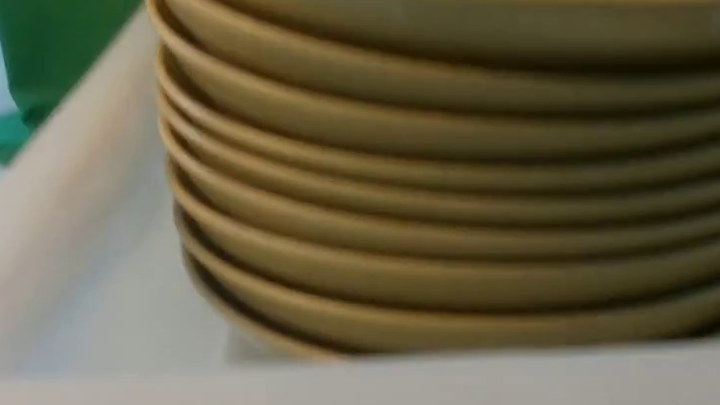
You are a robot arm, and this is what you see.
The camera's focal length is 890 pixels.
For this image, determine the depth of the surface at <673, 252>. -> about 0.219 meters
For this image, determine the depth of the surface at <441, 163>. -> about 0.209 meters
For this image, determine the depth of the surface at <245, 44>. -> about 0.208 meters
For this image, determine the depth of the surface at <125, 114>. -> about 0.313 meters
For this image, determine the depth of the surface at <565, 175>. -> about 0.206 meters
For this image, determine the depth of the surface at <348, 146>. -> about 0.211 meters
